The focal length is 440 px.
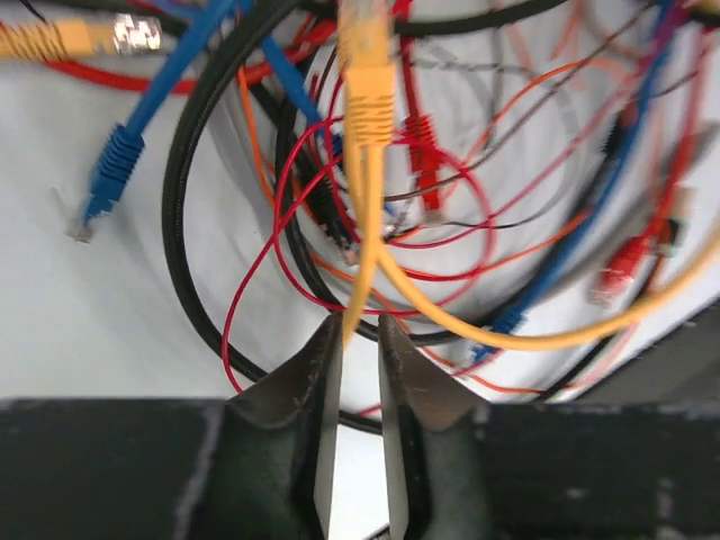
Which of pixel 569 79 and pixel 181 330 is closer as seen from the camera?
pixel 181 330

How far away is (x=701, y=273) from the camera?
0.923ft

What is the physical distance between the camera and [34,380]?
162 millimetres

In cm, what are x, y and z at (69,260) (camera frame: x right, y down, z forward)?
(-10.8, -0.5, 16.0)

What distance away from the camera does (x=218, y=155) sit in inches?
6.80

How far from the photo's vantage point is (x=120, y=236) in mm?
165

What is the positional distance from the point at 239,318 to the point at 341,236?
0.055 meters

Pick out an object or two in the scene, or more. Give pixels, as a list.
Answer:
- yellow cable [371,214]

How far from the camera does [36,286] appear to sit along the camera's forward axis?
158mm

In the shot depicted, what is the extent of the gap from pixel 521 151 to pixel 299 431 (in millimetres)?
204

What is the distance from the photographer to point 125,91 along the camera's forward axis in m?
0.158

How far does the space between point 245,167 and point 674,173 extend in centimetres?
23.3

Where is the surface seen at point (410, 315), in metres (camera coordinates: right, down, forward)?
(0.022, 0.020, 0.210)

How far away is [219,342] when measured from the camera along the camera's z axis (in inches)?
6.25

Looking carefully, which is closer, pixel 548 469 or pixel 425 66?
pixel 548 469

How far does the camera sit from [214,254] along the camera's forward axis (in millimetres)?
177

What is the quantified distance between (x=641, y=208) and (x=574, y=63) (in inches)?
3.65

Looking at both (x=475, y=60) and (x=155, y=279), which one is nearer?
(x=155, y=279)
